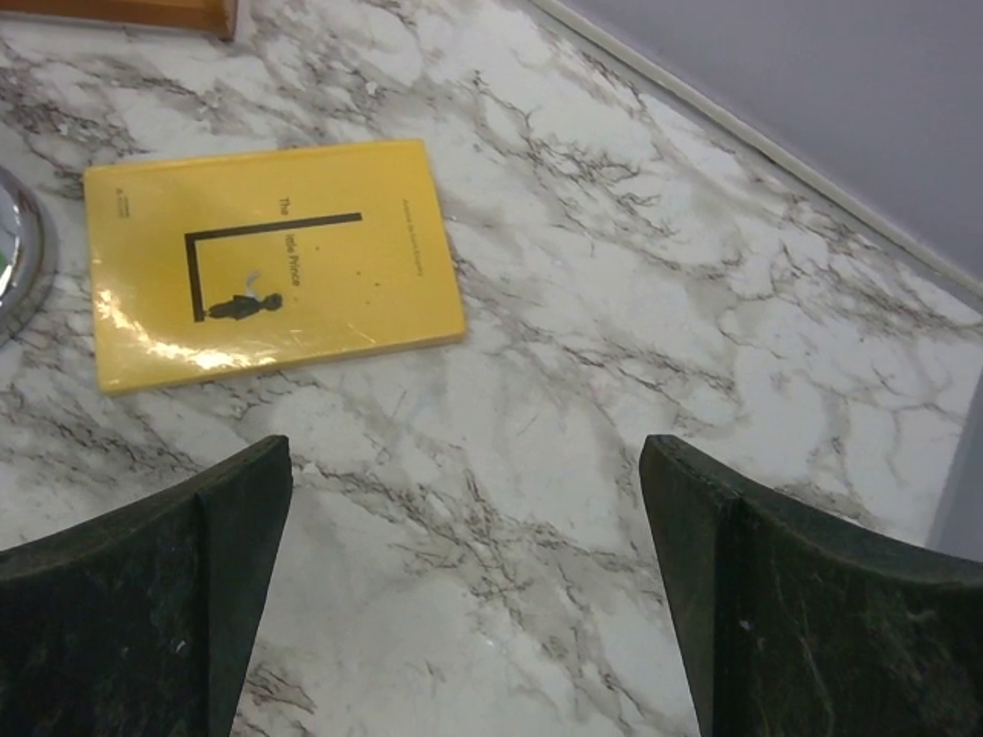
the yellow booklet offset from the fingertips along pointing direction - 0.21 meters
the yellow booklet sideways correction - left 0.14 meters
